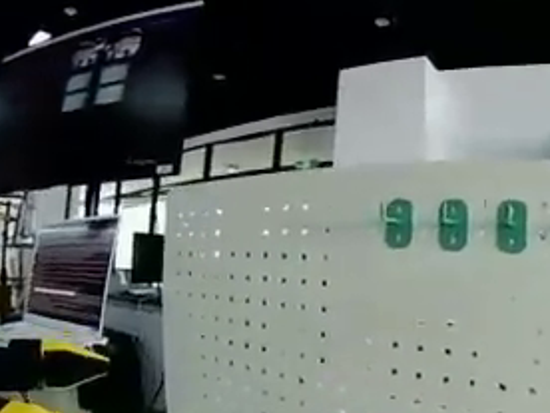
Query: How far off is the spot at 240,166 from whoever took this picture?
Result: 15.3 feet.
Query: How much more remote from the camera is the spot at 341,150 than the spot at 319,258?
Result: 8.8 feet.
Query: How far off is the spot at 132,334 from the spot at 228,164?
Result: 8.3 feet.
Query: How distant is the spot at 240,166 from the spot at 319,258?
Result: 14.1 feet.
Query: Give the depth of the spot at 132,334 relative to the camera.
Result: 8.8 feet.
Query: Give me the range from the camera to the spot at 295,304.
Result: 1.4 feet.
Query: I'd like the distance from the camera to the spot at 254,282.
Result: 1.5 feet.
Query: Give me the direct distance from the spot at 341,150 to the spot at 254,282.
Result: 8.9 feet.
